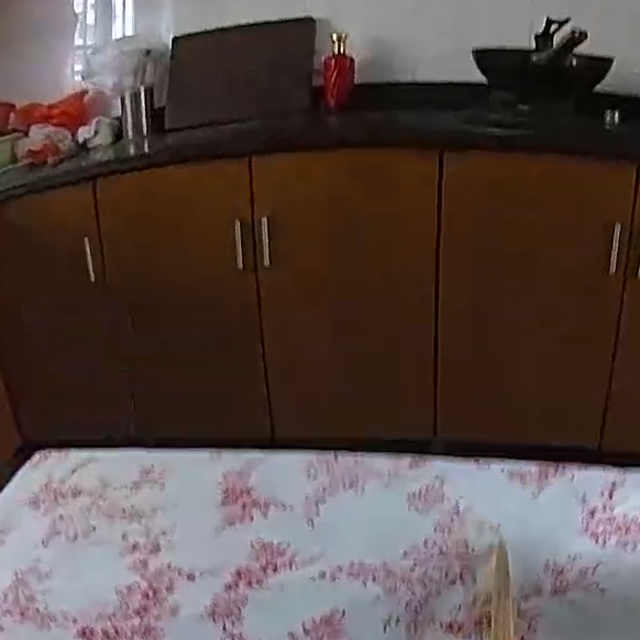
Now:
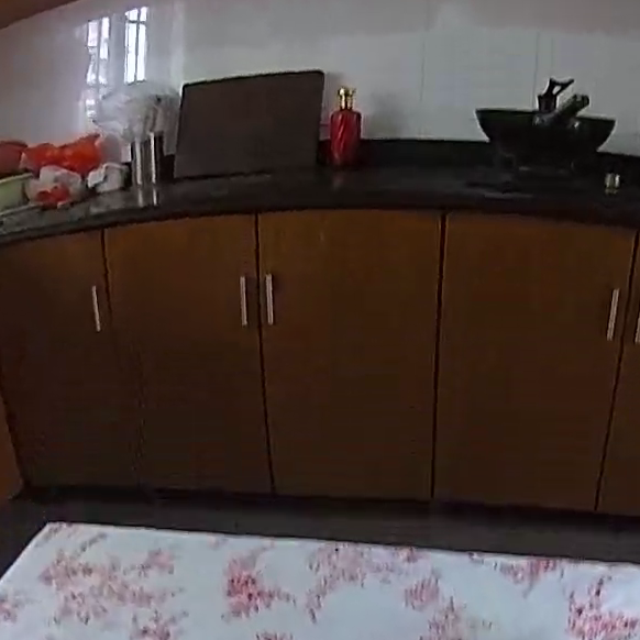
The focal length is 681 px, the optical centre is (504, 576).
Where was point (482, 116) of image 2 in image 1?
[478, 55]
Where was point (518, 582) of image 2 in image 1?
[527, 485]
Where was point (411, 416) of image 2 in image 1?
[412, 355]
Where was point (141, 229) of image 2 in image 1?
[134, 178]
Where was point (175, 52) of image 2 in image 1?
[164, 6]
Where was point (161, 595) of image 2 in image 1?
[151, 510]
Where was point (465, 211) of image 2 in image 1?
[463, 148]
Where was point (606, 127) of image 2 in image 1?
[604, 64]
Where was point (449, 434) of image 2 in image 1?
[450, 373]
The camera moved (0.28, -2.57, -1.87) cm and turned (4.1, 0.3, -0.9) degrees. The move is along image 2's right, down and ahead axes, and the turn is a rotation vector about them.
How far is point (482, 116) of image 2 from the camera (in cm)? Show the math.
Match in image 1: (478, 55)
Lens distortion: too large to triangulate
Estimated depth ≈ 125.7 cm
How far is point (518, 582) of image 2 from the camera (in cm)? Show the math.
Match in image 1: (527, 485)
Lens distortion: small
Corrected for the turn = (527, 485) rotated by (-4.1, -0.3, 0.9) degrees = (524, 535)
Disparity in y = 535 − 582 = -47 px
Pixels from centre = 535 − 576 = -41 px
Depth = (focal length × move down − pixels from centre × move ahead) / disparity = (681 × (-2.57) − (-41) × (-1.87)) / (-47) = (-1750.17 − 76.67) / (-47) = -1826.84 / (-47) = 38.9 cm
